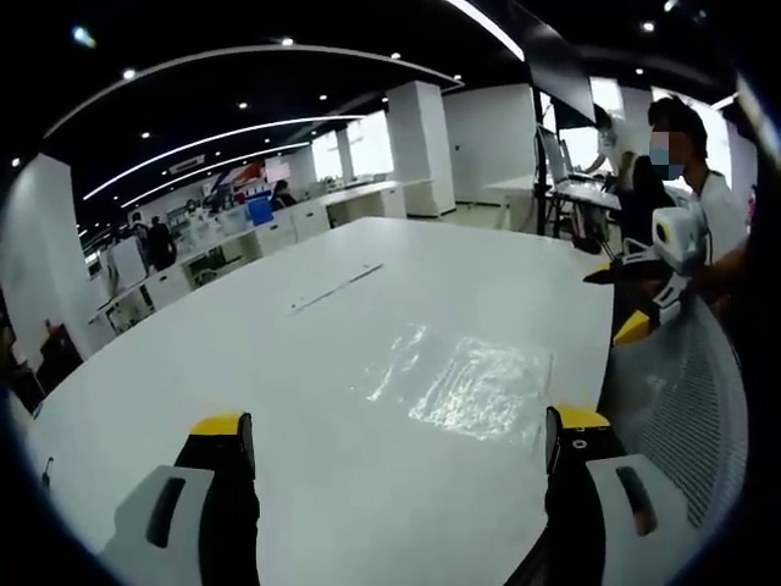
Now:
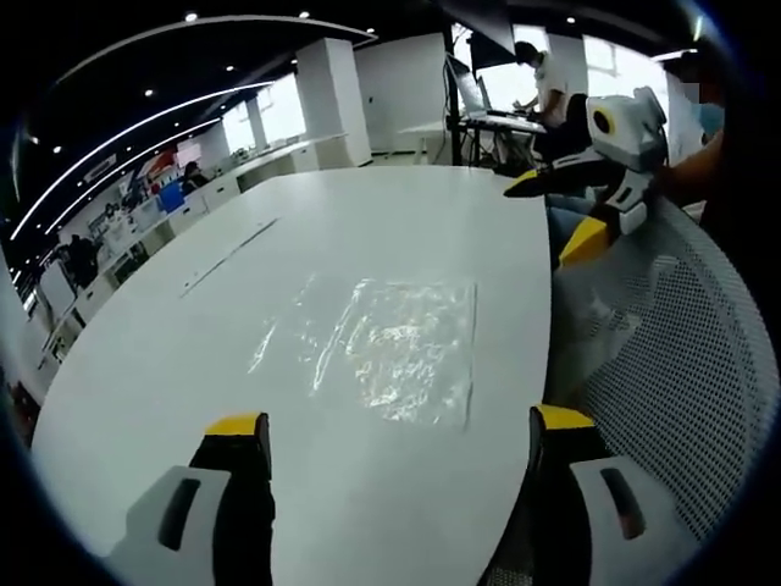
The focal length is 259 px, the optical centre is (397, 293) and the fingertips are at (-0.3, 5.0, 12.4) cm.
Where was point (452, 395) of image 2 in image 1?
[527, 429]
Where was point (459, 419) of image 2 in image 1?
[530, 448]
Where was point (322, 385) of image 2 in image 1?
[418, 414]
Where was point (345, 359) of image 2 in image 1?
[440, 395]
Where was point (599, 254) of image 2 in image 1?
[642, 339]
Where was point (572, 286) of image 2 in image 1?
[623, 363]
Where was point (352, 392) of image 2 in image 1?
[443, 421]
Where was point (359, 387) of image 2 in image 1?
[450, 418]
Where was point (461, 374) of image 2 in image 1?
[536, 416]
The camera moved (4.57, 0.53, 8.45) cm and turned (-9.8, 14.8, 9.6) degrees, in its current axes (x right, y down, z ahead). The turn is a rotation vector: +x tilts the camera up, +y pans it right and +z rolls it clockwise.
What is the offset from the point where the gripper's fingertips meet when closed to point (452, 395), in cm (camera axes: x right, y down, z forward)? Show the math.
In image 1: (527, 429)
Lens distortion: too large to triangulate
Depth ≈ 19.7 cm
Right of the camera ≈ 4.5 cm
Down from the camera ≈ 8.3 cm
Offset = (right, down, depth) - fingertips = (4.5, 8.3, 19.7) - (-0.3, 5.0, 12.4) = (4.8, 3.3, 7.3) cm
Would the fingertips close on that exact spot? no
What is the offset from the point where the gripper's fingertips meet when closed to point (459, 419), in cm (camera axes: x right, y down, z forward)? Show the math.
In image 1: (530, 448)
Lens distortion: too large to triangulate
Depth ≈ 18.0 cm
Right of the camera ≈ 4.8 cm
Down from the camera ≈ 9.7 cm
Offset = (right, down, depth) - fingertips = (4.8, 9.7, 18.0) - (-0.3, 5.0, 12.4) = (5.1, 4.7, 5.6) cm
Would the fingertips close on that exact spot? no
